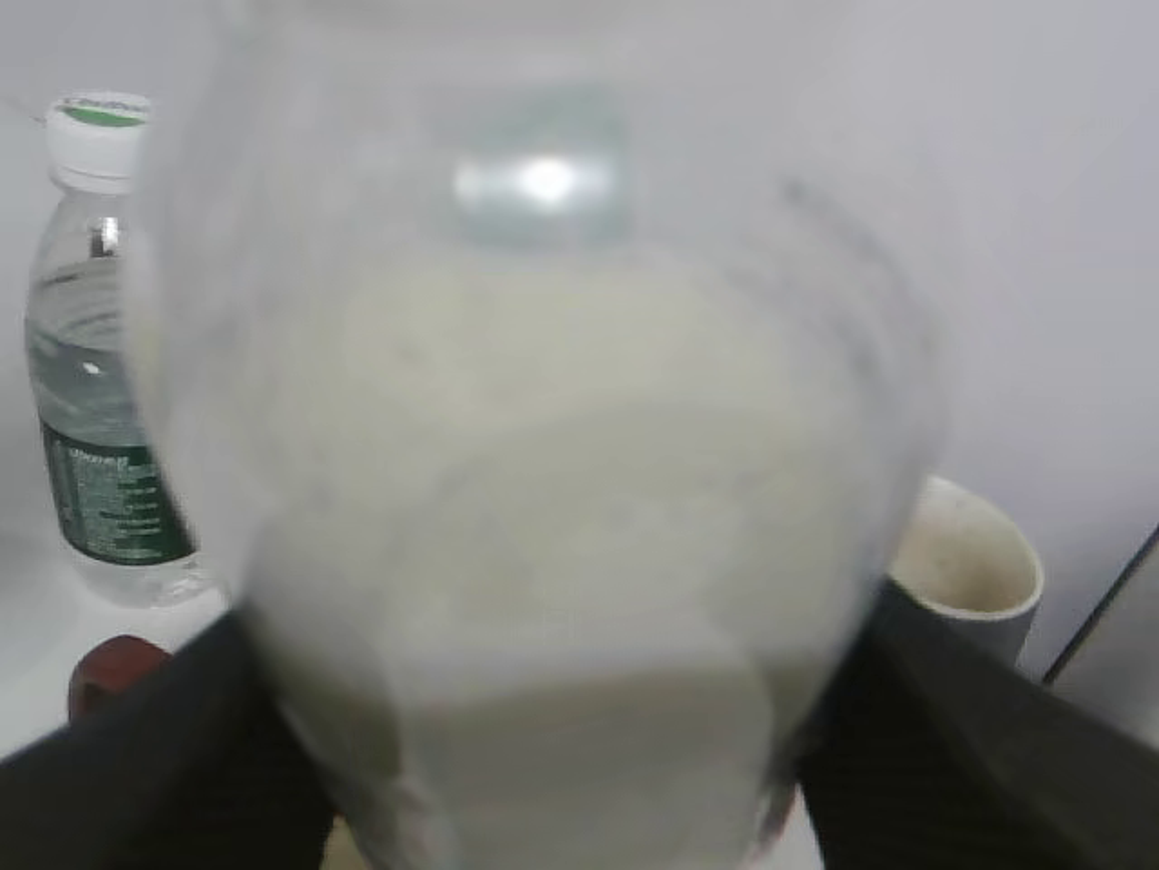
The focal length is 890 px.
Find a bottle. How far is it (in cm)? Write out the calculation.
Position in the image: (122, 526)
Endpoints: (70, 96), (134, 604)
Span in the image = √((134 − 70)² + (604 − 96)²) = 512 px
Real span ≈ 16.3 cm
Depth = focal length × real span / span in the image = 890 × 16.3 / 512 = 28.3 cm
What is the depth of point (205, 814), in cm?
6.7
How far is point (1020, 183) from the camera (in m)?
0.298
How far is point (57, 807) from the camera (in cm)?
6.1
